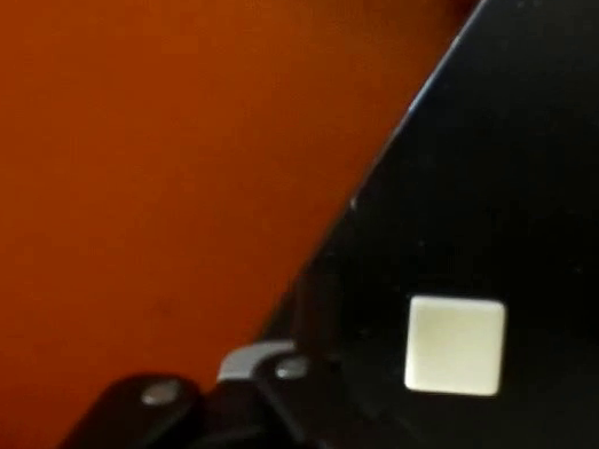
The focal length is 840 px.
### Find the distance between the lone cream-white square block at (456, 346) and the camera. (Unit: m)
Roughly 0.174m.

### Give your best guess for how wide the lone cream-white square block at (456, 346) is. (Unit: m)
Roughly 0.020m.

